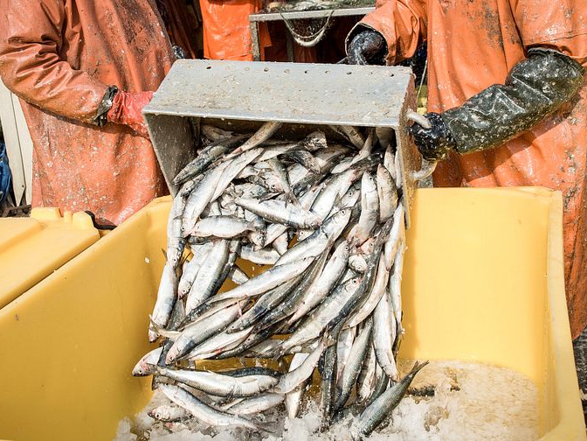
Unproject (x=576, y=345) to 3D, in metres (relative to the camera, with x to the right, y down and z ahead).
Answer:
(1.65, 0.73, 3.61)

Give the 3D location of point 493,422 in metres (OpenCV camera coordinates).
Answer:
(0.77, 0.77, 2.38)

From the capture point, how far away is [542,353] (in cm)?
242

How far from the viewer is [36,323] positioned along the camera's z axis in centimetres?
210

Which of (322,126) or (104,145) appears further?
(104,145)

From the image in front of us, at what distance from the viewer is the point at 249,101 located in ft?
7.85

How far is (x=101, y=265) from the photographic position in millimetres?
2442

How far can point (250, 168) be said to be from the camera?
2683 mm

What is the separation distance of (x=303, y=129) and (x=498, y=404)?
1.44m

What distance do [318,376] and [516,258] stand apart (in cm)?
99

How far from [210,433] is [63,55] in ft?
7.37

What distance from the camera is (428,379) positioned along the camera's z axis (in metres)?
2.68

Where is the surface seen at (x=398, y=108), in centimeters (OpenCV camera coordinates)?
(38, -40, 222)

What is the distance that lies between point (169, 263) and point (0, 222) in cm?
72

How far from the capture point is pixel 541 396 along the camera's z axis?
2.43 meters

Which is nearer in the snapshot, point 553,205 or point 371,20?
point 553,205

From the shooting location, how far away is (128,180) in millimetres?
3688

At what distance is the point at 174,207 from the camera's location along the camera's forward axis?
264 cm

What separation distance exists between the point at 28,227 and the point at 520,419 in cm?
209

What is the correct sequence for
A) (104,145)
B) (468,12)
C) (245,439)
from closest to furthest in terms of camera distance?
(245,439), (468,12), (104,145)

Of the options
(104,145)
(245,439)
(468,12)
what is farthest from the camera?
(104,145)

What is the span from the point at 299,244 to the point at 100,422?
102 cm

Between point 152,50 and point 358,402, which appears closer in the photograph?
point 358,402
